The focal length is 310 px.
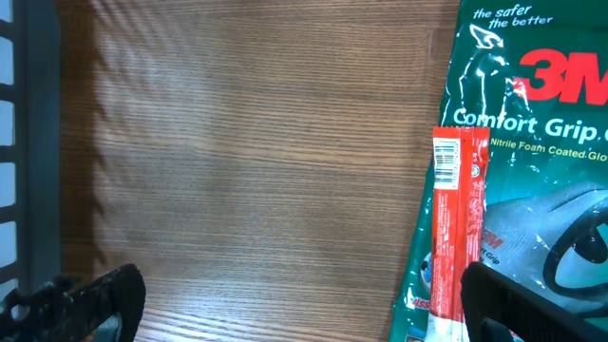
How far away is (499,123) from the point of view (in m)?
0.187

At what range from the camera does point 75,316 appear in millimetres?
67

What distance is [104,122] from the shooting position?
231 mm

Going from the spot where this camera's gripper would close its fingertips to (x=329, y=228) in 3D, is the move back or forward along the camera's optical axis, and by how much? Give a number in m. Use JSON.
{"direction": "forward", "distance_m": 0.125}

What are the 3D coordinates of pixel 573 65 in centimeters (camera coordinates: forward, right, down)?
(17.2, 15.1, -6.0)

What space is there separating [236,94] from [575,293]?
0.244m

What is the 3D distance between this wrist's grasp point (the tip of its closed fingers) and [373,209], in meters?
0.131

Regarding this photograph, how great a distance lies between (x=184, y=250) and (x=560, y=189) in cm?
25.0

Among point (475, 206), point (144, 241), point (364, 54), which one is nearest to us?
point (475, 206)

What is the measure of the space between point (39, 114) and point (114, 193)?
0.072 m

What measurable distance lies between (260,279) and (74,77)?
207 millimetres

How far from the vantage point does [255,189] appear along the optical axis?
8.80 inches

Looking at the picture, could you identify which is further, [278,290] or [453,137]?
[278,290]

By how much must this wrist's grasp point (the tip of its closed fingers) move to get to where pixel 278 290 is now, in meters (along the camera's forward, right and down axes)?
(0.131, -0.018, 0.053)

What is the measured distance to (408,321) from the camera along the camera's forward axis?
0.689 ft

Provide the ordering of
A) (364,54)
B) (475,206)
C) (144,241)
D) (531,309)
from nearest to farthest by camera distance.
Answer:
(531,309) → (475,206) → (364,54) → (144,241)

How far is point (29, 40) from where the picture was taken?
0.663 ft

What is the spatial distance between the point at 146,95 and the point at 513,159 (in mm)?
251

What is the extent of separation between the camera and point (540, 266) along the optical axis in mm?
183

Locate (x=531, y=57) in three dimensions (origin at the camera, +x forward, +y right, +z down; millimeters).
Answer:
(179, 133, -67)

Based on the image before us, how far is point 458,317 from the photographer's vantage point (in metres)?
0.194

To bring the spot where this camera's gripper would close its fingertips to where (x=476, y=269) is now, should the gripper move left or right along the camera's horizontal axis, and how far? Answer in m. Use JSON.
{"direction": "right", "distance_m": 0.050}

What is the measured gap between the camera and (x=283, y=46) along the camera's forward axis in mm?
215

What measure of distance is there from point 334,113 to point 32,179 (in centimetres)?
21.2

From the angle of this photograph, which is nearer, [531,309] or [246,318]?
[531,309]

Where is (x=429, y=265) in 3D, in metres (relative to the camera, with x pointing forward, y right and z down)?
(0.201, 0.082, 0.061)
